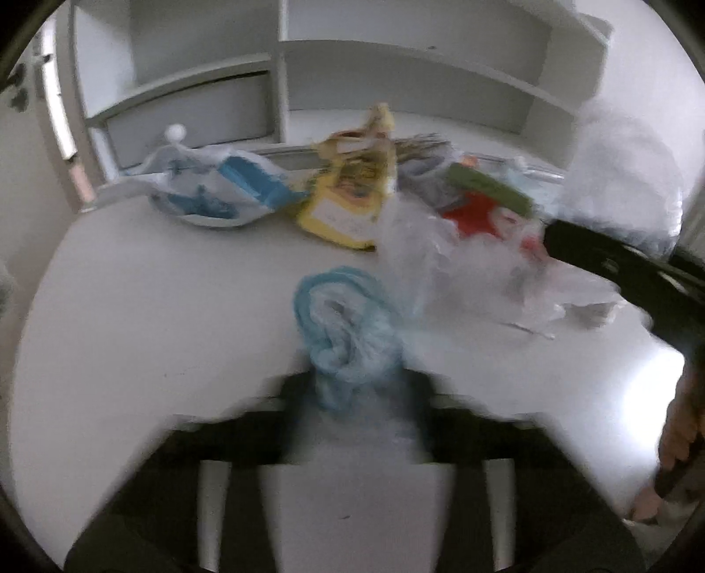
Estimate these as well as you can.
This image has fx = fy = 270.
the spot at pixel (x=165, y=160) further from lens than the spot at pixel (x=208, y=115)
Return a boolean. Answer: False
Give me the difference in range between the spot at pixel (x=294, y=91) and the spot at pixel (x=256, y=210), the first being farther. Report lengths in cm. Answer in a sentence. Answer: The spot at pixel (x=294, y=91) is 21.3 centimeters farther back.
How far apart, point to point, are the spot at pixel (x=208, y=115) and the spot at pixel (x=165, y=160) (cm)? Tell me briefly. Answer: Close to 14.8 centimeters.
The spot at pixel (x=361, y=182) or the spot at pixel (x=336, y=145): which one is nearer the camera? Tell me briefly. Answer: The spot at pixel (x=361, y=182), it seems.
The spot at pixel (x=158, y=170): less than 12 centimeters from camera? Return a boolean. Answer: False
How far apart are the spot at pixel (x=256, y=210) and the spot at pixel (x=361, y=182) in real space, point to point (cm)? Answer in a sentence. Answer: I'd say 8.3 centimeters.
